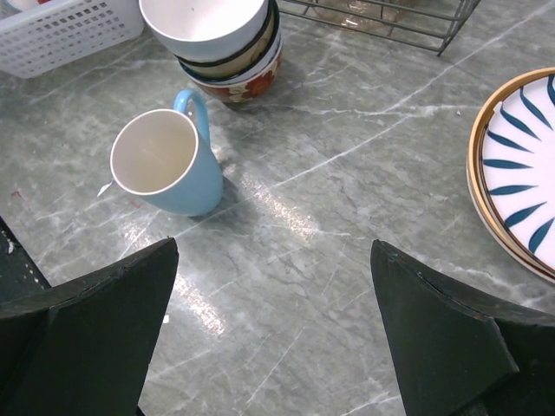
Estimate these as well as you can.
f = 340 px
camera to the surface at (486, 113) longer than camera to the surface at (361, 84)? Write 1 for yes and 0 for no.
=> 0
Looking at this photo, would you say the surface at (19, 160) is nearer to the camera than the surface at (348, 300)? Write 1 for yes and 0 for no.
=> 0
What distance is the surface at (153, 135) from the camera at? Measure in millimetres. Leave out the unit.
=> 324
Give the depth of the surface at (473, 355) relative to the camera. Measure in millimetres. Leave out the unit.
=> 69
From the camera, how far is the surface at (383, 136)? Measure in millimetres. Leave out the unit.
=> 377
